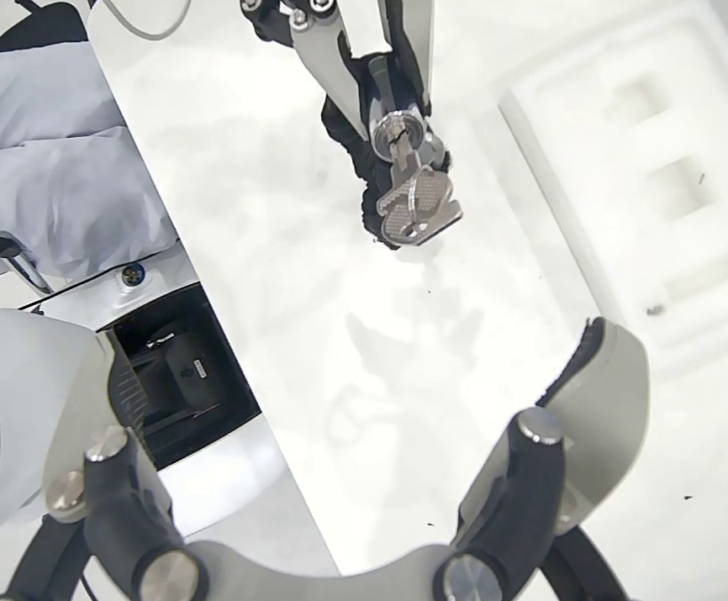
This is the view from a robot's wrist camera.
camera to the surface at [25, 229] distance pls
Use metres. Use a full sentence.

In camera coordinates, the surface at [25, 229] has a depth of 0.560 metres.

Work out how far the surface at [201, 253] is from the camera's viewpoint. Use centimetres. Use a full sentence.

Relative to the camera, the surface at [201, 253] sits at a depth of 47.5 centimetres.

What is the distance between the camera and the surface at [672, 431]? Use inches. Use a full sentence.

Relative to the camera, the surface at [672, 431] sits at a depth of 16.1 inches.

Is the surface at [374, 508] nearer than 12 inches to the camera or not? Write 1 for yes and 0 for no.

0

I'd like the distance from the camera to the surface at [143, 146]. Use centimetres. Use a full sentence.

The depth of the surface at [143, 146] is 48.6 centimetres.

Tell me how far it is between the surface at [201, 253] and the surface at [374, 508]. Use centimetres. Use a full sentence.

The straight-line distance between the surface at [201, 253] and the surface at [374, 508] is 35.8 centimetres.

